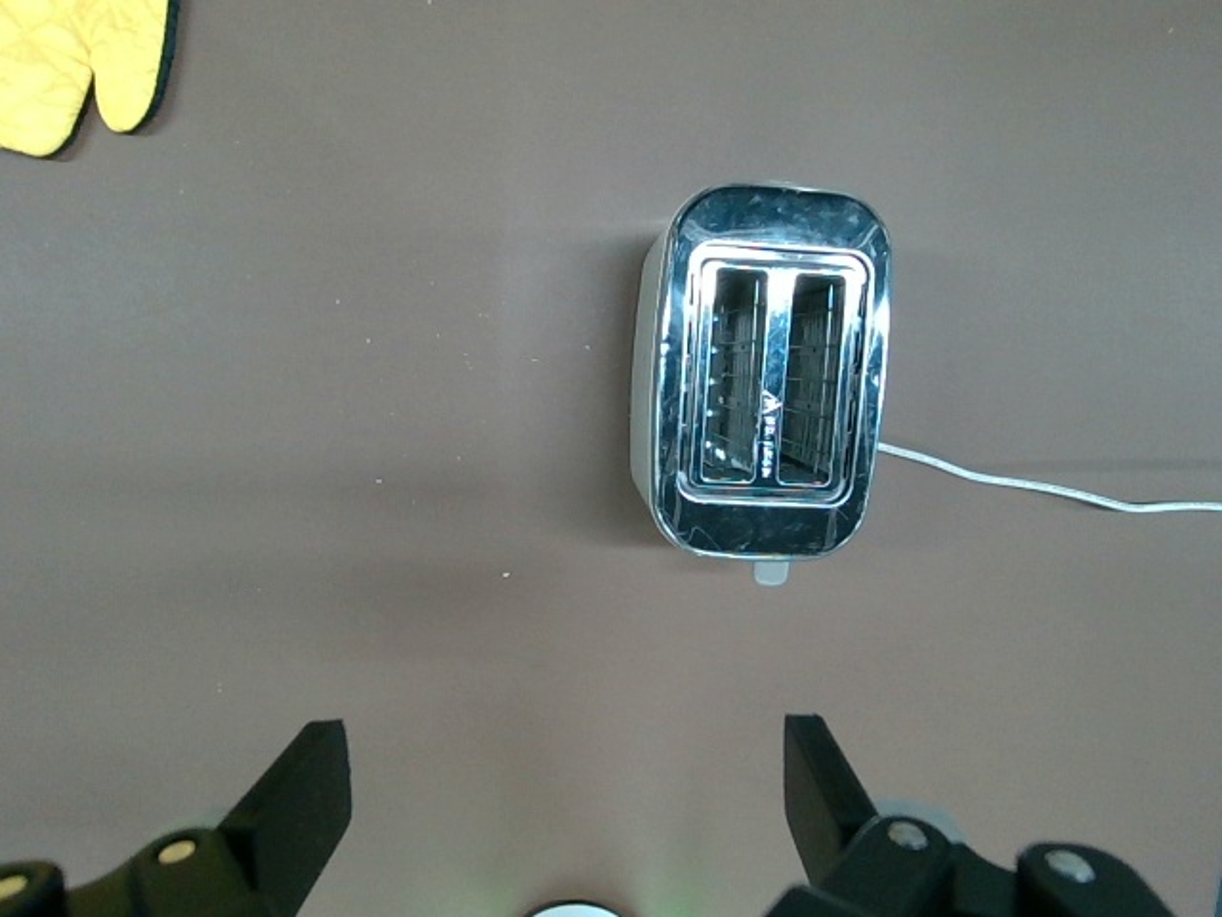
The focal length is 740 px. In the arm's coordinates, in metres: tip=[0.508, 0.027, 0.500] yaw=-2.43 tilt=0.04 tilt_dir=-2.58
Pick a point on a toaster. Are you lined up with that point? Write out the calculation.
Toaster: at (770, 394)
Going straight down, the gripper lands at: (574, 459)
Offset right in the picture: about 0.130 m
Offset up in the picture: about 0.062 m
Picture right, in the arm's axes = (cos(yaw), sin(yaw)) = (cos(-2.43), sin(-2.43)) = (-0.757, -0.653)
Picture up, in the arm's axes = (-sin(yaw), cos(yaw)) = (0.653, -0.757)
Move = offset right * picture right + offset up * picture up = 0.130 * (-0.757, -0.653) + 0.062 * (0.653, -0.757) = (-0.058, -0.132) m
Target = tip + move = (0.508, 0.027) + (-0.058, -0.132) = (0.450, -0.105) m
Distance to move = sqrt((-0.058)^2 + (-0.132)^2) = 0.144 m
Lined up (within 0.02 m)? 0.144 >= 0.02, so no
